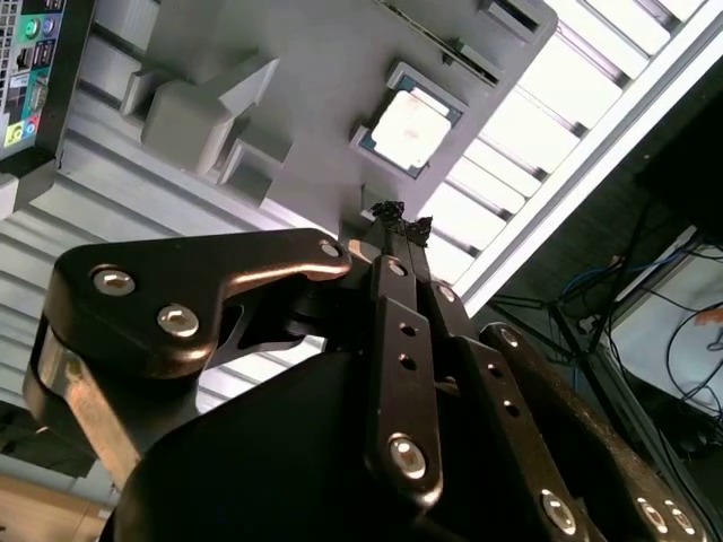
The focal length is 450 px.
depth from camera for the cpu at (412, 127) 299 mm
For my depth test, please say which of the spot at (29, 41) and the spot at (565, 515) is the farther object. The spot at (29, 41)
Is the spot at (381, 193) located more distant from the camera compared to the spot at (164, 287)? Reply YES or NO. YES
